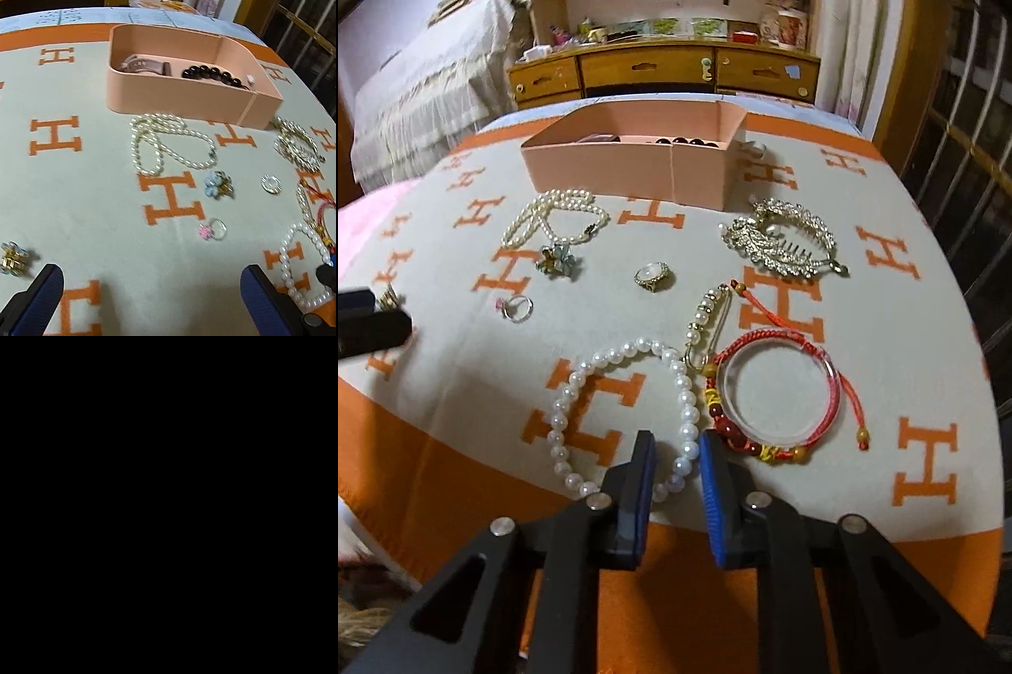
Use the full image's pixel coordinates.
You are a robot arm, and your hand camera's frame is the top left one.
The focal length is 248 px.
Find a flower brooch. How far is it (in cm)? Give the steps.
Pixel: (217, 183)
Edges: (219, 170), (219, 198)
Span in pixels = 198 - 170 = 28 px
Real span ≈ 2.3 cm
Distance from the camera = focal length * real span / span in pixels = 248 * 2.3 / 28 = 20.4 cm
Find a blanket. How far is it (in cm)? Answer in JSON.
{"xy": [78, 219], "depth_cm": 16.9}
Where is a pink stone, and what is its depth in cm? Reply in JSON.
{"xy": [214, 229], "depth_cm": 18.3}
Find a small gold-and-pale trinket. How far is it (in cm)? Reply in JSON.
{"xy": [14, 258], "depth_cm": 13.7}
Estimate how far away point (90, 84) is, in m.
0.241
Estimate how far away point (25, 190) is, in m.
0.172
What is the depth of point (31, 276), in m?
0.144
